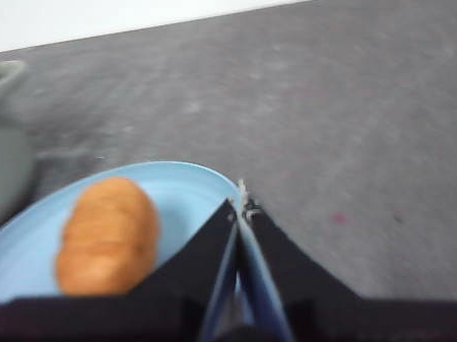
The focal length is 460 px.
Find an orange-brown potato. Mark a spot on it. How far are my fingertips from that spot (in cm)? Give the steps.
Where the fingertips would meet: pixel (239, 208), depth ≈ 13.4 cm
Orange-brown potato: pixel (111, 232), depth ≈ 26.5 cm
Ahead = object depth − fingertip depth = 26.5 − 13.4 = 13.1 cm
Right of the fingertips ≈ -7.4 cm
Down from the fingertips ≈ 3.9 cm
Distance = √(ahead² + right² + down²) = √(13.1² + (-7.4)² + 3.9²) = 15.5 cm
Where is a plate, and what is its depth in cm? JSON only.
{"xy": [11, 266], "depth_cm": 33.2}
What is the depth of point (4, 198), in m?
0.356
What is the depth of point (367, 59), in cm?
50.8
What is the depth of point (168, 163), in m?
0.370
